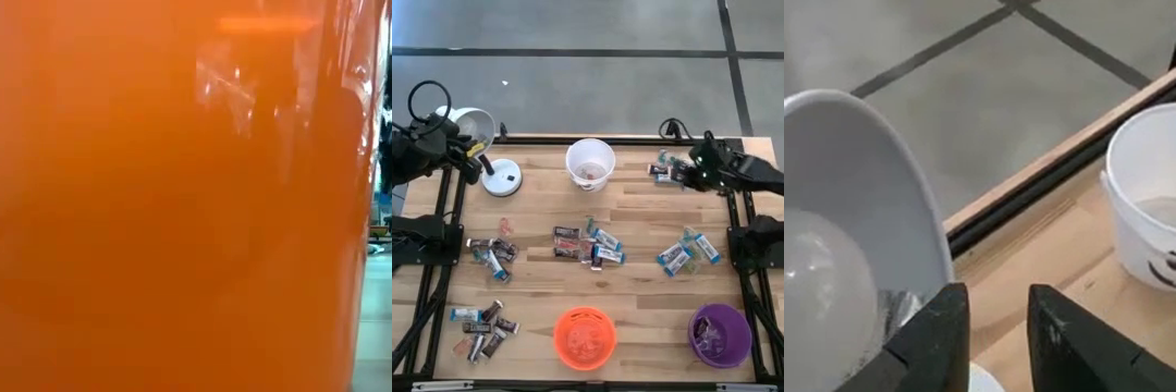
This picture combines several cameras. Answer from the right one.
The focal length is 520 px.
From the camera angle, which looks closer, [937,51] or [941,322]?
[941,322]

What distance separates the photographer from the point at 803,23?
97.90 inches

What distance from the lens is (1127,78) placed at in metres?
2.000

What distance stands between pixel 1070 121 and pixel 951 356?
1.868 meters

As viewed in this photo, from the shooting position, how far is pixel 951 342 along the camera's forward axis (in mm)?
76

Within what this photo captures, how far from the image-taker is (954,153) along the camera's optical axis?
6.061 feet

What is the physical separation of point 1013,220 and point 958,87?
1590mm

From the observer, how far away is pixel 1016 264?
1.686 feet

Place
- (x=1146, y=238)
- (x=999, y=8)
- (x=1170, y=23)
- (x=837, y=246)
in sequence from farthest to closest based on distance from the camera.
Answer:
(x=999, y=8) > (x=1170, y=23) > (x=1146, y=238) > (x=837, y=246)

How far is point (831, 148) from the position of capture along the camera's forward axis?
167mm

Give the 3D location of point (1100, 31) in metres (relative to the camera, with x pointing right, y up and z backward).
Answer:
(0.500, 0.686, -2.201)

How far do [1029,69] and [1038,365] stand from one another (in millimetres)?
2078

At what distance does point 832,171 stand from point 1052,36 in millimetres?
2166

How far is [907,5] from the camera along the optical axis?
2482mm

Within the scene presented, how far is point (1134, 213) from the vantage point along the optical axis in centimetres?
40.6

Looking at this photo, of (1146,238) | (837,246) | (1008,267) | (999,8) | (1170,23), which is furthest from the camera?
(999,8)

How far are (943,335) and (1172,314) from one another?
0.439 metres

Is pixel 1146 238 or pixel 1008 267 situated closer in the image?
pixel 1146 238

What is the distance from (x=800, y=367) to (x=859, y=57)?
226.9cm

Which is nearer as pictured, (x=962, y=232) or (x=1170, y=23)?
(x=962, y=232)

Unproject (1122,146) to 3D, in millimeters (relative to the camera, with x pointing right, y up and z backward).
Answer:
(128, 44, -470)

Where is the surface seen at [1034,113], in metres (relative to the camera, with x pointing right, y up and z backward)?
(0.197, 0.303, -1.930)

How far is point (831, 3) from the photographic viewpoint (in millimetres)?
2562
